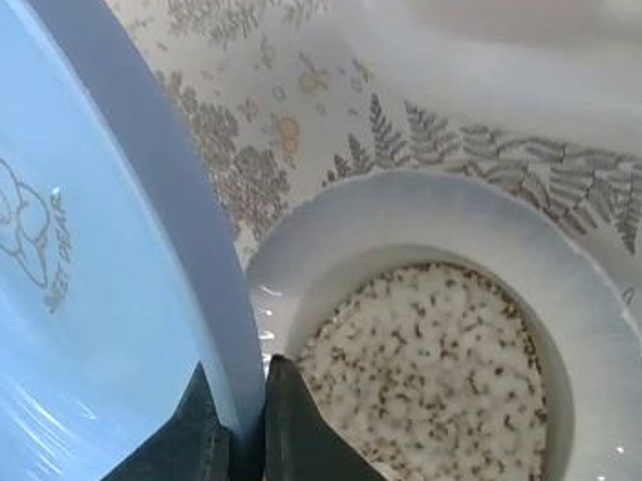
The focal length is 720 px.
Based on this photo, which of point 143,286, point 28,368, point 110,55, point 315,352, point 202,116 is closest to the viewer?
point 110,55

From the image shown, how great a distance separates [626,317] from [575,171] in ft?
0.230

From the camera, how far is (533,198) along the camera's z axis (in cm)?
29.4

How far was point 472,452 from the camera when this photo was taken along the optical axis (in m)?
0.278

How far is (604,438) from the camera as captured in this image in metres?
0.247

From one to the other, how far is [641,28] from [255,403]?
0.722 ft

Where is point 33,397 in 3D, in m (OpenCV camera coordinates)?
(-0.084, 0.046, 0.201)

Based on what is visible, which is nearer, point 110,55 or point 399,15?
point 110,55

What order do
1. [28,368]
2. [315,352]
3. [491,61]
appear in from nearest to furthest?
[491,61]
[28,368]
[315,352]

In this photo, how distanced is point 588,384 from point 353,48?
14.3cm

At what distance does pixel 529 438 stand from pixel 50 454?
0.167 meters

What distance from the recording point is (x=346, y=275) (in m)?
0.304

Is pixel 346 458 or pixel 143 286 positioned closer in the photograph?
pixel 346 458

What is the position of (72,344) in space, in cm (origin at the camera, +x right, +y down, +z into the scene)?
(-6.5, 2.7, 18.2)

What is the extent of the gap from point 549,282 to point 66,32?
0.664ft

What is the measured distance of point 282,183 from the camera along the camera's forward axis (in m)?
0.360

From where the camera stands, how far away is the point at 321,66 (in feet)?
1.117

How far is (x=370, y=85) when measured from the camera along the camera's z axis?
328mm

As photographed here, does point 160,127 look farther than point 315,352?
No

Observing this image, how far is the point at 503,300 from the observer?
0.900ft

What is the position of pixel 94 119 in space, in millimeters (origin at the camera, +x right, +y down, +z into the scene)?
(-27, -14, 84)

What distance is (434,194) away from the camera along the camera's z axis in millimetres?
268

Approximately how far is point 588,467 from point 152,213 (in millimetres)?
215
